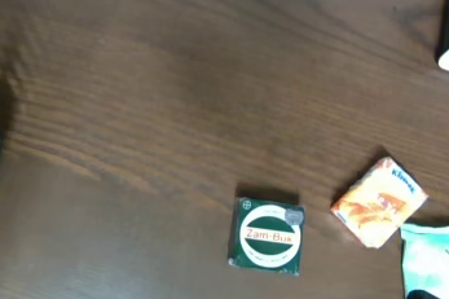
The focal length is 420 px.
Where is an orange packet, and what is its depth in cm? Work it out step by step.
Location: (384, 198)
Edges: (351, 231), (408, 174)
Size in pixels = √((408 - 351)² + (231 - 174)²) = 81 px
True size ≈ 7.5 cm
Depth = focal length · true size / size in pixels = 420 · 7.5 / 81 = 38.9 cm
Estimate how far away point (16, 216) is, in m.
0.40
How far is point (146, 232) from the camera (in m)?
0.40
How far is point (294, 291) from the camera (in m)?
0.40
